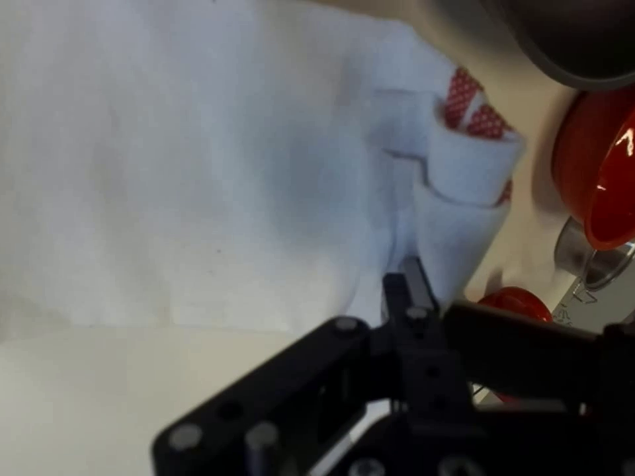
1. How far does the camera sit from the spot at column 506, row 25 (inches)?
7.9
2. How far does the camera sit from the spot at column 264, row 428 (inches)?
3.5
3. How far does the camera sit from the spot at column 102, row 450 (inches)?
10.4
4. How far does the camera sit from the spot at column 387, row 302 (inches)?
5.6
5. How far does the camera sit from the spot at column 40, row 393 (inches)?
8.8
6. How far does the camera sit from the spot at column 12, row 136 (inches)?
6.6
